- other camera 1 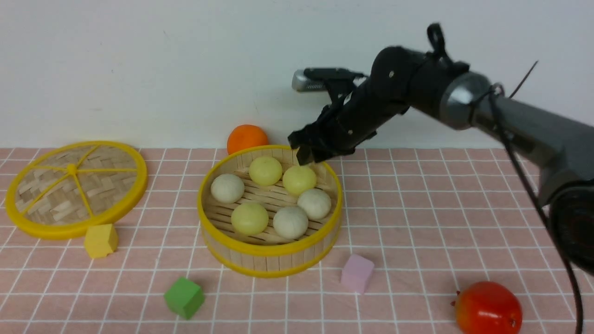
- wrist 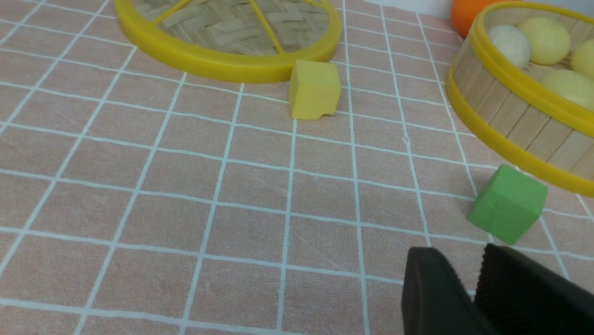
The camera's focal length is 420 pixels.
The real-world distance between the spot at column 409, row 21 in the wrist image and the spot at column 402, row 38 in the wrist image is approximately 5.0 cm.
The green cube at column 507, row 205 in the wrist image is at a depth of 29.3 cm.
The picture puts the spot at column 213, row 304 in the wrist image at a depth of 23.5 cm.
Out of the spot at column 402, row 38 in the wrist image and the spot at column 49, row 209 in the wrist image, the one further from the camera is the spot at column 402, row 38 in the wrist image.
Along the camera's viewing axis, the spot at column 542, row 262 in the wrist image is 30.5 cm out.
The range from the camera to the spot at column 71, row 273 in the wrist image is 23.0 cm.
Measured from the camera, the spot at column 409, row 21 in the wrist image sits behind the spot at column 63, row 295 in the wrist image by 31.7 cm.
